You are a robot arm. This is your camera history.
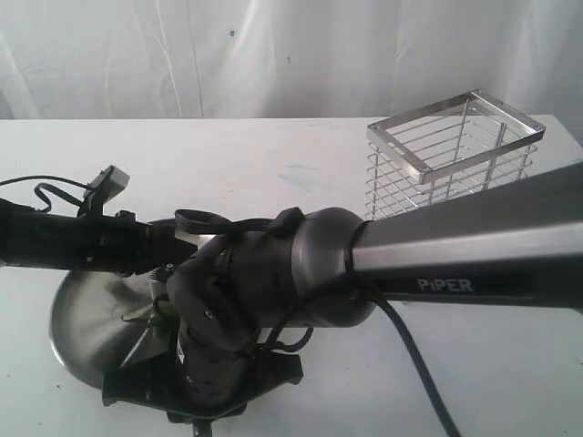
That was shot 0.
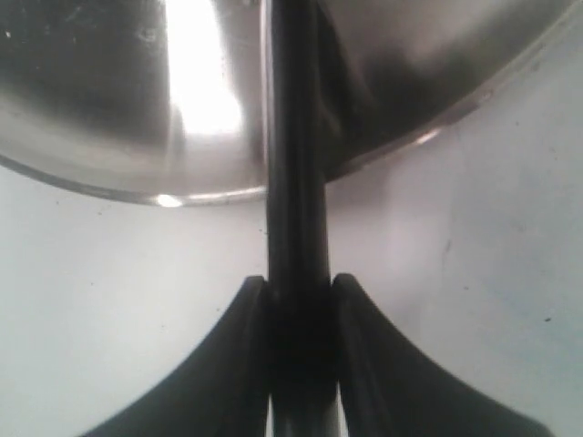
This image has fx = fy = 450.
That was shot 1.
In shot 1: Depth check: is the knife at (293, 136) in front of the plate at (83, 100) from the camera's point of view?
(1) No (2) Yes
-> 2
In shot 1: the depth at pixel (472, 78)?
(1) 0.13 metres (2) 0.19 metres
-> 1
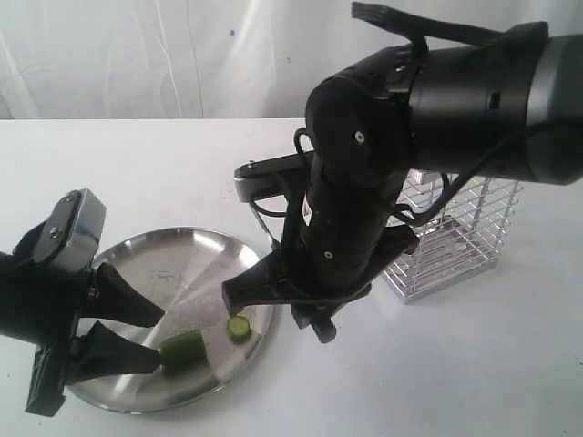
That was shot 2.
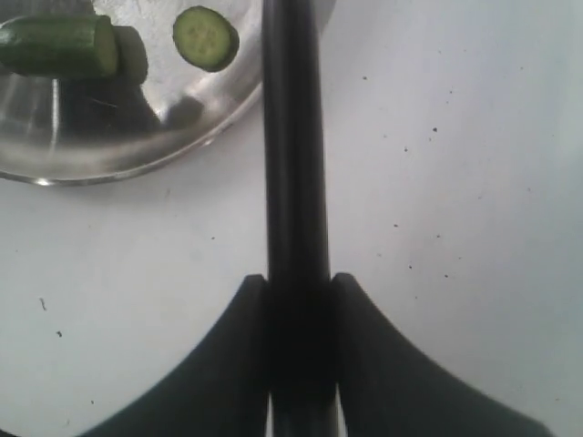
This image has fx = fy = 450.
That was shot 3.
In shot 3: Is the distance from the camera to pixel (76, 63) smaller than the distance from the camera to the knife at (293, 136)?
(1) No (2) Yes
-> 1
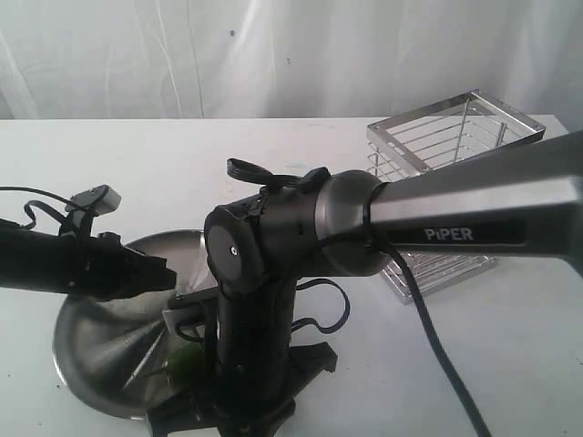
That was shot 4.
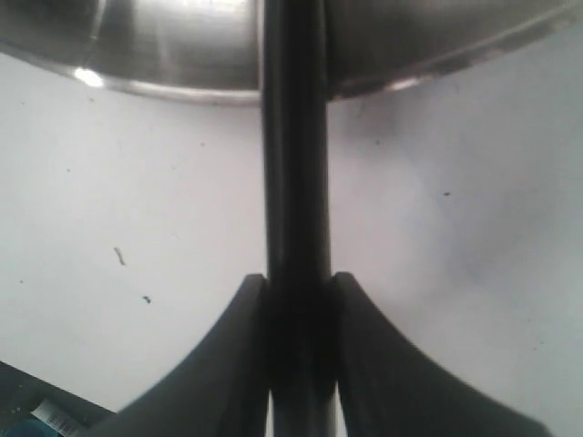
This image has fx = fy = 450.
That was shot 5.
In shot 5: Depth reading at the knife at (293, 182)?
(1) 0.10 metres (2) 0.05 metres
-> 1
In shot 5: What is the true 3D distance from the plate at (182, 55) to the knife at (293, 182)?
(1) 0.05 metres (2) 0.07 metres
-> 1
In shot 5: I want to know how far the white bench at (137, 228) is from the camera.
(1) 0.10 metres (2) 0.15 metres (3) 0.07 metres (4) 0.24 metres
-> 2
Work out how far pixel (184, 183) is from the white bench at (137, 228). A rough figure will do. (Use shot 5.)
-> 0.03 metres
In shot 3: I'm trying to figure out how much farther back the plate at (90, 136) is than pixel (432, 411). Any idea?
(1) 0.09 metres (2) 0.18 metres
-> 2
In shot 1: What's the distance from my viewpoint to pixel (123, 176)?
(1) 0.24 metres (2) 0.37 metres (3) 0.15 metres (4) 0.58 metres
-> 3
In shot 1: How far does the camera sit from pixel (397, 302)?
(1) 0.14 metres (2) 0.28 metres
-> 1
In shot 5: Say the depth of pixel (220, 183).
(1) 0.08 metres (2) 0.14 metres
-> 2
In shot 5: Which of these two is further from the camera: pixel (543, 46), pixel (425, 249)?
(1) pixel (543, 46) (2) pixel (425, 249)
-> 2
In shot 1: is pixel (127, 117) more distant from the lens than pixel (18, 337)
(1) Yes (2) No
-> 2
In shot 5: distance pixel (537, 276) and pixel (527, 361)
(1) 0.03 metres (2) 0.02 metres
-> 1
